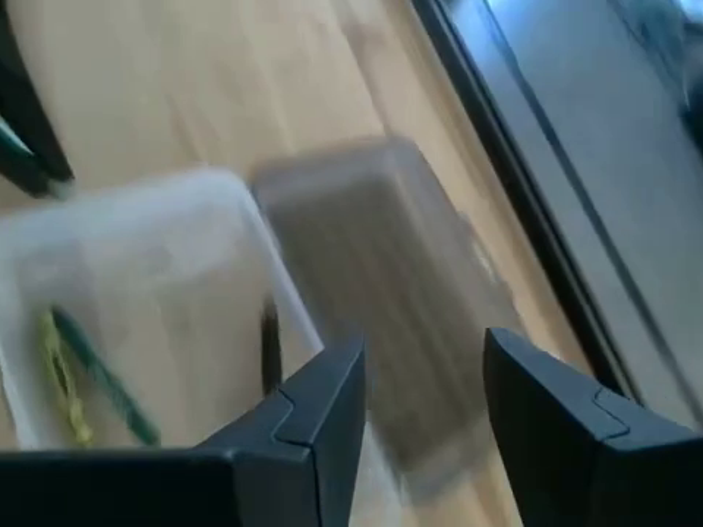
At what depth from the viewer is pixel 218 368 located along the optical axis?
26.4 centimetres

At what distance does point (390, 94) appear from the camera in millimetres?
408

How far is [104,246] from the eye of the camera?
272 millimetres

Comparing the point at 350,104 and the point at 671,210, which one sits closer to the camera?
the point at 350,104

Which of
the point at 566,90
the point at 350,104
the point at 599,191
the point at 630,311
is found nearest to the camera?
the point at 350,104

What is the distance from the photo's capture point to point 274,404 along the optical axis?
0.231 feet

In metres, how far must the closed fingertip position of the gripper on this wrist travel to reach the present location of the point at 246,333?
0.187

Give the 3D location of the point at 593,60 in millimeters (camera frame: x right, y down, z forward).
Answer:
(1210, -1013, 2288)

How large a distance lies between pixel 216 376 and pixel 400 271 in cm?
14.0

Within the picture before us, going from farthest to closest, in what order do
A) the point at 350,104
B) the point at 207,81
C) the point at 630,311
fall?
the point at 630,311 → the point at 350,104 → the point at 207,81

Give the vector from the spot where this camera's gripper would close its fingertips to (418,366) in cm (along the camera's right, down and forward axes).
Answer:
(2.6, 4.8, 19.8)

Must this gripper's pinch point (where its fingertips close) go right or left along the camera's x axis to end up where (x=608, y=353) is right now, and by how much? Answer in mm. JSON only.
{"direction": "right", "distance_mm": 183}

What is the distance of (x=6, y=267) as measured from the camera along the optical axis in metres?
0.252

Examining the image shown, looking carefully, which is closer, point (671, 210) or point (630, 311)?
point (630, 311)

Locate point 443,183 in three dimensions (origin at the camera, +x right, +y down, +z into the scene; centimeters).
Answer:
(7.6, -6.5, 38.7)

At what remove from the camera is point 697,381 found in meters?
1.635

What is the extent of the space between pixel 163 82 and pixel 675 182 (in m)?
2.423

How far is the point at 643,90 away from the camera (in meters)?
2.342

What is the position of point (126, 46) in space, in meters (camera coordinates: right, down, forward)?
(-0.153, -0.149, 0.332)

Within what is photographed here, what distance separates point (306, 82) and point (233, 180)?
145mm

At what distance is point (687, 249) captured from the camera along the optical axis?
1930 mm

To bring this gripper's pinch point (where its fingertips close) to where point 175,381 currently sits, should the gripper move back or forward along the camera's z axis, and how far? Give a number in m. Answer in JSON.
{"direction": "forward", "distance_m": 0.146}

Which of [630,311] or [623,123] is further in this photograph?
[623,123]

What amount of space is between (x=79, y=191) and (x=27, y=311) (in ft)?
0.246

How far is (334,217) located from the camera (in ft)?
1.089

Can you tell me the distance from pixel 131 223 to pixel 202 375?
3.85 inches

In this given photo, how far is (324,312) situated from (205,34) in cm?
23.1
